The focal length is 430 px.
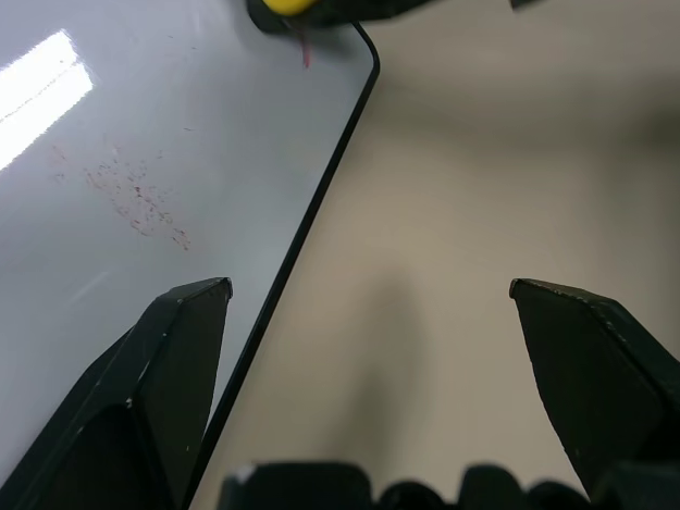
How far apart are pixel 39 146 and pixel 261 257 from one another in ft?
0.258

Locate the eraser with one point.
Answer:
(286,3)

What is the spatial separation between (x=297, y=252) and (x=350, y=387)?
0.194 feet

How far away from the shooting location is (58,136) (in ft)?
0.374

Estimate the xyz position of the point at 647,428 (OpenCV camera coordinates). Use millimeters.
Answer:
(44, 25, 61)

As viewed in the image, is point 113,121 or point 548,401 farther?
point 113,121

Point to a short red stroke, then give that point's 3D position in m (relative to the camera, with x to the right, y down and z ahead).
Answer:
(307, 53), at (-0.014, -0.086, 0.183)

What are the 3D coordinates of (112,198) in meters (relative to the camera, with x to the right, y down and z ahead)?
(-0.065, -0.016, 0.123)

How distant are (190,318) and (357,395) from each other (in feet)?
0.311

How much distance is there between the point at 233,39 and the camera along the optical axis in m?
0.157

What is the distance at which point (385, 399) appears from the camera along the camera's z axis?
0.156 meters

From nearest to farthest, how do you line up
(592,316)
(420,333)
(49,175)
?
(592,316) → (49,175) → (420,333)

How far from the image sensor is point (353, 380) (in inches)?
6.23

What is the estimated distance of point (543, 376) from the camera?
91 mm

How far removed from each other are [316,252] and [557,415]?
0.359ft

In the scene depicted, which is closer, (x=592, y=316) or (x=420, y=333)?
(x=592, y=316)

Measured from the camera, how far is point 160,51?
0.138 m

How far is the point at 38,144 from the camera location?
0.110 meters

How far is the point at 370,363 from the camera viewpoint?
161 millimetres
